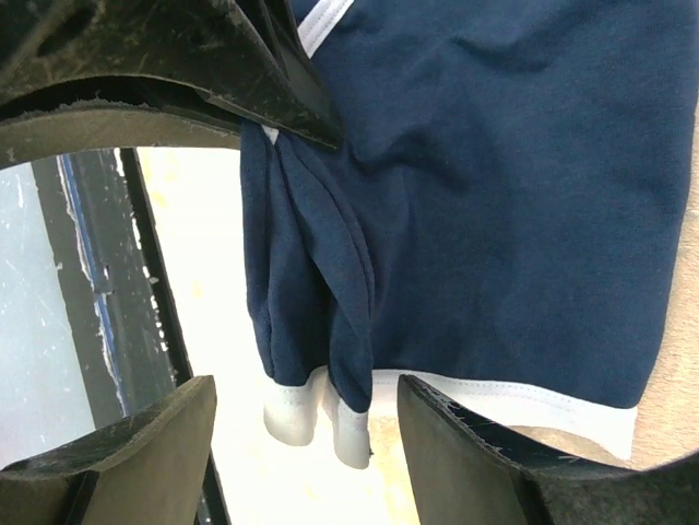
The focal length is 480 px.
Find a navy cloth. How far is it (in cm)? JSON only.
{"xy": [460, 245], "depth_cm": 15.7}
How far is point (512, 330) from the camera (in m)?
0.151
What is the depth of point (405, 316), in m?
0.166
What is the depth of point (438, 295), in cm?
16.1
